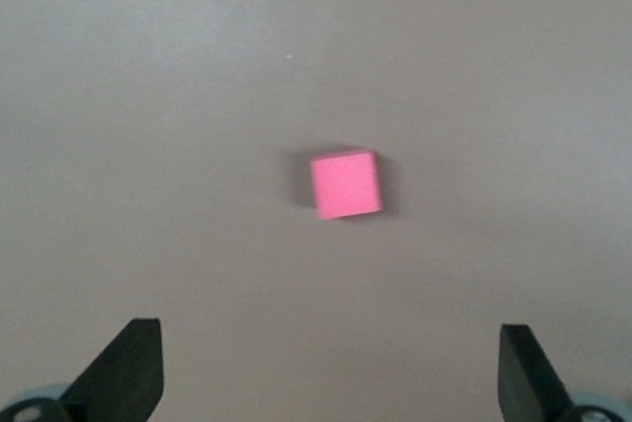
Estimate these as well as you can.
The remaining forward travel before the fingers are even with the red cube at (344,184) is 40 cm.
